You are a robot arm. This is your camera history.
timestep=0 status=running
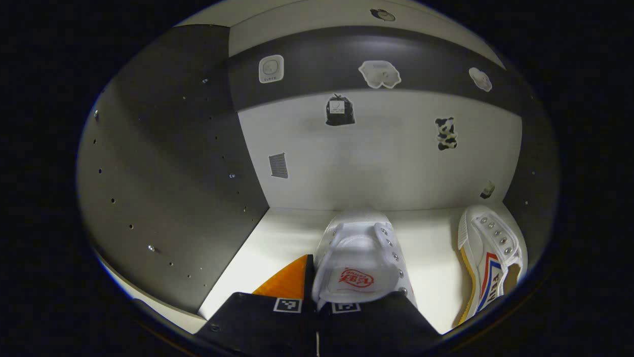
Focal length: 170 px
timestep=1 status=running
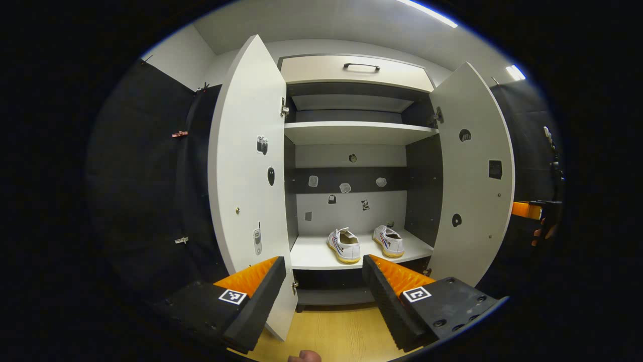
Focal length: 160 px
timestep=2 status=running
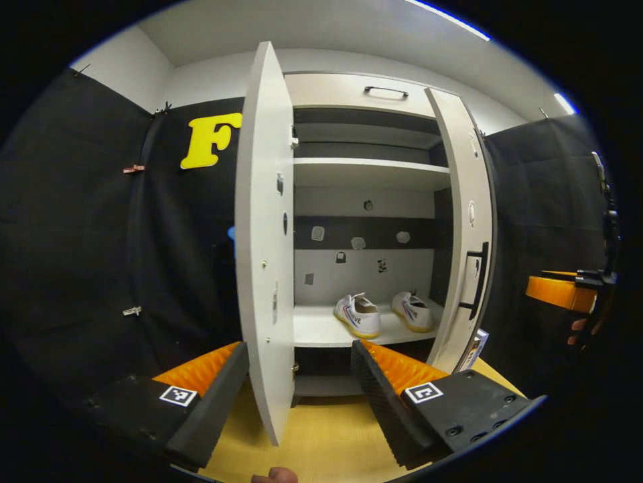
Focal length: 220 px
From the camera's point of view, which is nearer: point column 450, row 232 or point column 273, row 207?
The nearer one is point column 273, row 207.
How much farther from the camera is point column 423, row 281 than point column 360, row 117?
Just about 27cm.
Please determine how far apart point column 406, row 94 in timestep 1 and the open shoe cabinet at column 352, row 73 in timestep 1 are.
~21cm
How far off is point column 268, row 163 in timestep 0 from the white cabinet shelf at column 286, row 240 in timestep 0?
Straight line: 14cm.
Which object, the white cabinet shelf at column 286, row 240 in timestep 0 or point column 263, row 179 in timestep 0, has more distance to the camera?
Point column 263, row 179 in timestep 0 is further.
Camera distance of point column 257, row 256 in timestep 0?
It's 20cm away.
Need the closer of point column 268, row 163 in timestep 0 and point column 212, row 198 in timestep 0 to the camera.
Point column 212, row 198 in timestep 0.
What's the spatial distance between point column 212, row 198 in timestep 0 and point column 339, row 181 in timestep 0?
I get 18cm.
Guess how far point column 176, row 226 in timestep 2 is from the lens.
Estimated at 74cm.
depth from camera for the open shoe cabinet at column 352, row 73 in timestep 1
About 37cm.
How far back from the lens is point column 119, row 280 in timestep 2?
About 57cm from the camera.
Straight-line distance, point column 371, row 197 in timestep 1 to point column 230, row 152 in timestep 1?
Roughly 62cm.
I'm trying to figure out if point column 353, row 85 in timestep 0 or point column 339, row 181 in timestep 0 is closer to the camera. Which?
Closer: point column 353, row 85 in timestep 0
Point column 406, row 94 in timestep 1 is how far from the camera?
The camera is 42cm from point column 406, row 94 in timestep 1.
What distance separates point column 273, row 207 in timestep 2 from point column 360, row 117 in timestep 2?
Just about 42cm.
